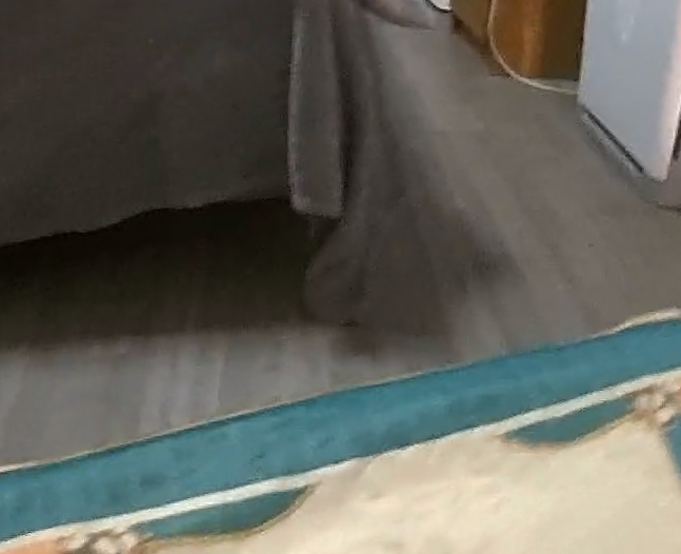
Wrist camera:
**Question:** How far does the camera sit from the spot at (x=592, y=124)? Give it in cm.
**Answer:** around 124.6 centimetres

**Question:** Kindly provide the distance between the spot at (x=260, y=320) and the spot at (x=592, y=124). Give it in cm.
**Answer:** around 85.1 centimetres

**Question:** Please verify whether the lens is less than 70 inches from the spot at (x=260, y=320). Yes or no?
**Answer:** yes

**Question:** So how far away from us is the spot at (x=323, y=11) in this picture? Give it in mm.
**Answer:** around 618 millimetres

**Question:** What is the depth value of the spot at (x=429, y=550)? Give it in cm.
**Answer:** around 29.0 centimetres

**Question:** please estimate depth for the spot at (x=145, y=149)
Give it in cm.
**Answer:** around 69.4 centimetres

